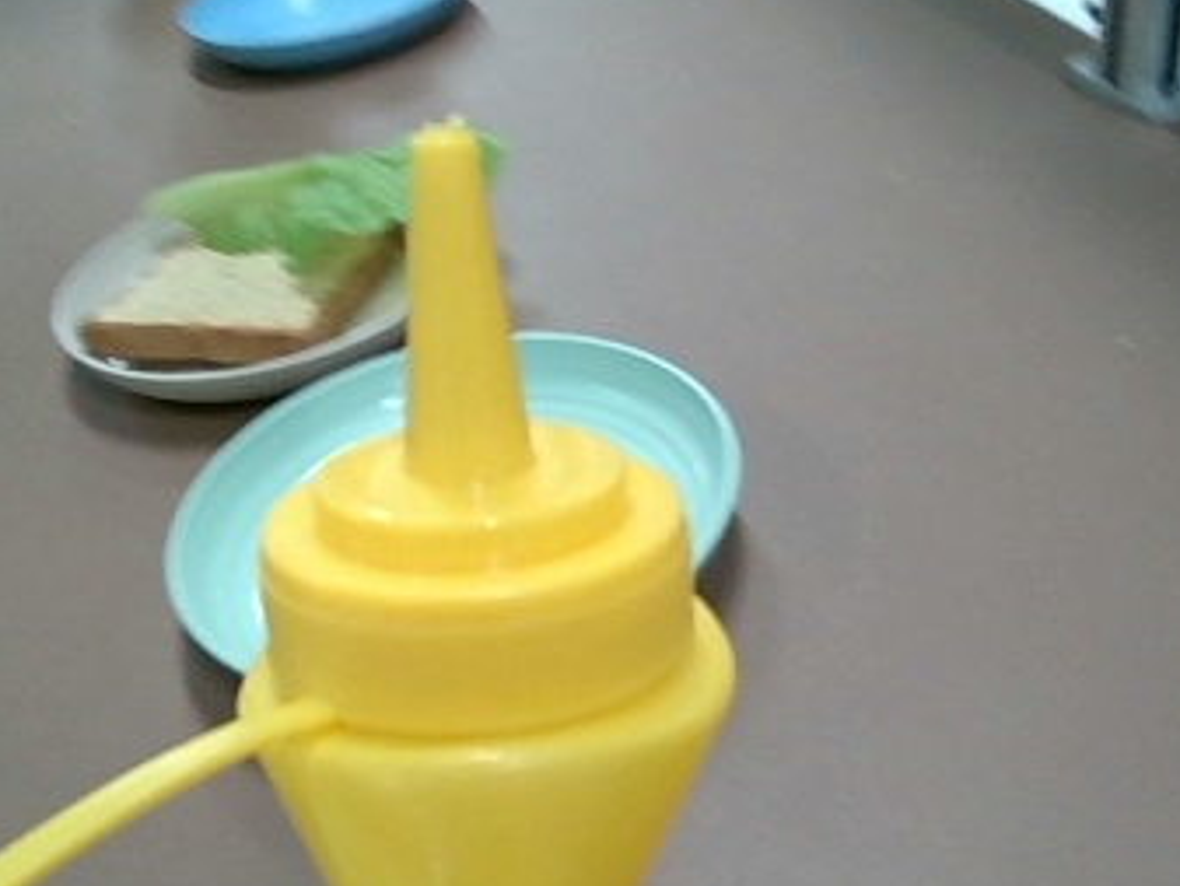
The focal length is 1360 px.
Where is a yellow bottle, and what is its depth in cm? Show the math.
Pixel: (481, 576)
Edge pixels: (299, 829), (729, 680)
Size in pixels = √((729 − 299)² + (829 − 680)²) = 455 px
Real size ≈ 3.8 cm
Depth = focal length × real size / size in pixels = 1360 × 3.8 / 455 = 11.4 cm
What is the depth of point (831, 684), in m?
0.410
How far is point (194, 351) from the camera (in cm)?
58.6
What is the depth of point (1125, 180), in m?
0.613
